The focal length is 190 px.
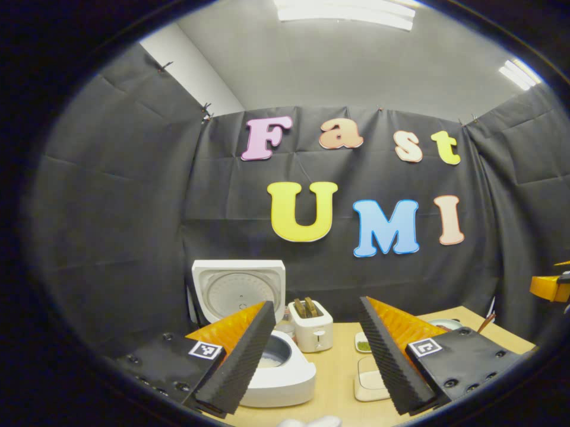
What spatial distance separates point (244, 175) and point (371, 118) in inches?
35.35

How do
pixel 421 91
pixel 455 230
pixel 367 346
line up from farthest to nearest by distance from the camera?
pixel 421 91 > pixel 455 230 > pixel 367 346

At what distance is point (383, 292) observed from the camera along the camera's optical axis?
2.692 ft

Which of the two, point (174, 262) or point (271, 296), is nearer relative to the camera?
point (271, 296)

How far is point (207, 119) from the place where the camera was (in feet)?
3.889

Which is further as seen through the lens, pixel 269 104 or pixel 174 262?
pixel 269 104

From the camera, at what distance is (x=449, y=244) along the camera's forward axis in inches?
30.21

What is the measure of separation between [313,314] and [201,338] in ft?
2.123

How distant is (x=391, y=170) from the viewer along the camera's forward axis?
0.908 meters

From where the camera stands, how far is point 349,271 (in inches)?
34.57

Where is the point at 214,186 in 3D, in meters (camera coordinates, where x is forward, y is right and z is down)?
(1.061, -0.425, -0.179)

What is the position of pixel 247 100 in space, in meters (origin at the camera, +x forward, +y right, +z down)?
(2.563, -0.703, -2.091)

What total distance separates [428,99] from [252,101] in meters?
2.695

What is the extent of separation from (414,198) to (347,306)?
2.517ft

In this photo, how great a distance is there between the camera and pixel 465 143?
0.799m

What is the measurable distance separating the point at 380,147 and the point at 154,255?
1.401 meters

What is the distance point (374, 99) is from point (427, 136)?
170.9cm

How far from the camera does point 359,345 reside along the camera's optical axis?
517 mm

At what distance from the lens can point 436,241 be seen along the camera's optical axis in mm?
790

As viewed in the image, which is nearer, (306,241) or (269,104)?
(306,241)

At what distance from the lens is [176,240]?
95.9 centimetres

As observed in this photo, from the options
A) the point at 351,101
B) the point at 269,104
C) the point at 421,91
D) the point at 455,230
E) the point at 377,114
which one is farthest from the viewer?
the point at 269,104

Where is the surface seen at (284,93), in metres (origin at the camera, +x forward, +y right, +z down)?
(2.319, -0.087, -2.031)
